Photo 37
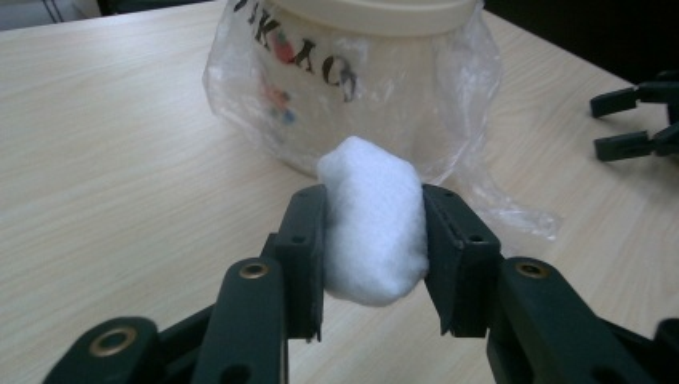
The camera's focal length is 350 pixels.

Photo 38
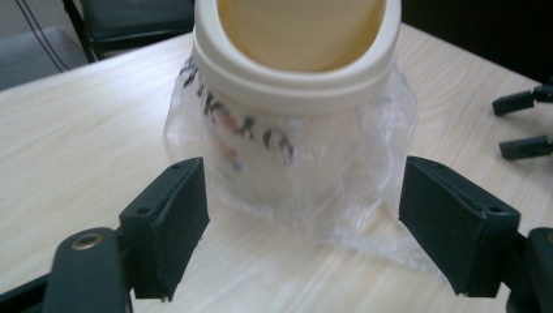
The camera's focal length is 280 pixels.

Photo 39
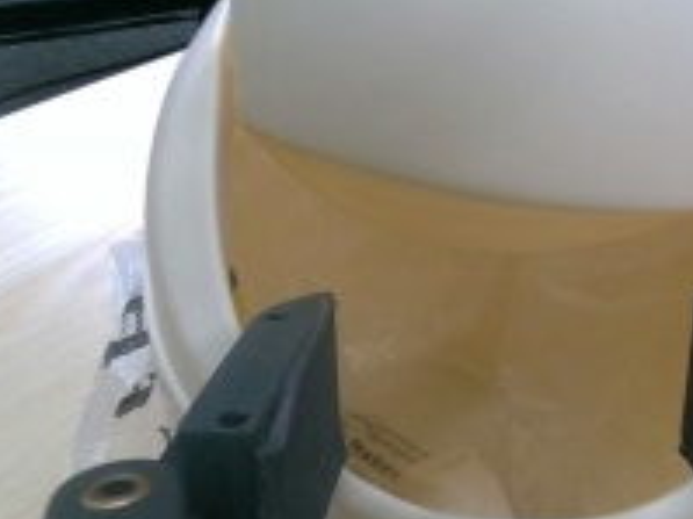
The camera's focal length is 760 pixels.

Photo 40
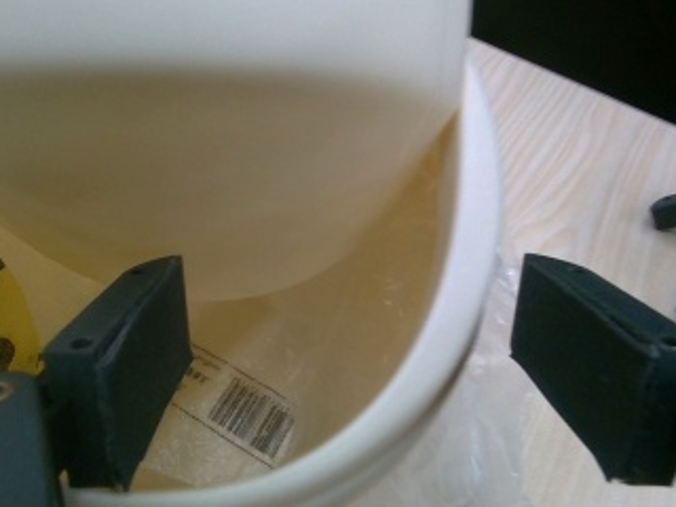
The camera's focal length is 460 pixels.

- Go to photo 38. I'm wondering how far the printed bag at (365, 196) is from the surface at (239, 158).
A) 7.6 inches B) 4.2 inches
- B) 4.2 inches
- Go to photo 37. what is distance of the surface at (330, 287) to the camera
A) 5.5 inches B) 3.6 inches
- B) 3.6 inches
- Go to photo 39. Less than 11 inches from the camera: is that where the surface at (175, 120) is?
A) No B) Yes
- B) Yes
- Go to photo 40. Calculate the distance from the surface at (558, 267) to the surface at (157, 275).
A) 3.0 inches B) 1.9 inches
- A) 3.0 inches
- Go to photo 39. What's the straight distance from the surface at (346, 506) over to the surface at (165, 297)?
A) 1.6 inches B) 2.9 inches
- A) 1.6 inches
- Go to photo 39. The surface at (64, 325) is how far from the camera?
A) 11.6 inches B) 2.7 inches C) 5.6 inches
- A) 11.6 inches
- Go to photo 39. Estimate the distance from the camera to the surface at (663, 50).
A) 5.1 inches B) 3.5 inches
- B) 3.5 inches
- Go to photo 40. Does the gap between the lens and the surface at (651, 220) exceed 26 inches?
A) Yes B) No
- B) No
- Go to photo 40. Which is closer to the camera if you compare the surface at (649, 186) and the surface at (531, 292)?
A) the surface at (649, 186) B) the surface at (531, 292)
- B) the surface at (531, 292)
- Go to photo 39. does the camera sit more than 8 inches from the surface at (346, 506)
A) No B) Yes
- A) No
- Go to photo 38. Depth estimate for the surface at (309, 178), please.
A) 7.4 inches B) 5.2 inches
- A) 7.4 inches
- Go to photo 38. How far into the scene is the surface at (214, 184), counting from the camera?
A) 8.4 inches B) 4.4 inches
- A) 8.4 inches
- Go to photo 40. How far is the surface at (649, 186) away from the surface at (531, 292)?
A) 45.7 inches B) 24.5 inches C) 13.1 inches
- C) 13.1 inches
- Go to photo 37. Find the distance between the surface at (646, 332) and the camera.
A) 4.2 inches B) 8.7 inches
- B) 8.7 inches
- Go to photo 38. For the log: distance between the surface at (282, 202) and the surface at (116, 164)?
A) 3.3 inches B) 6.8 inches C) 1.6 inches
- B) 6.8 inches
